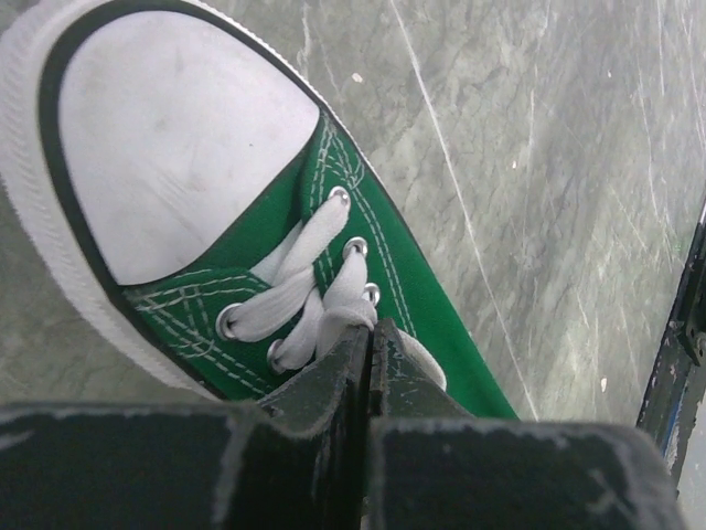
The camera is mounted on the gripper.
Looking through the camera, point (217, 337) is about 118 millimeters away.
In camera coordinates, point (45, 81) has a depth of 97 millimeters.
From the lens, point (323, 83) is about 180 millimeters away.
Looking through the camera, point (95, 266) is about 109 millimeters away.
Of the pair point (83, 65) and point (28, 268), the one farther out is point (28, 268).
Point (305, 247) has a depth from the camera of 129 millimeters.
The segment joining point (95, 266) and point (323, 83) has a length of 108 millimeters.
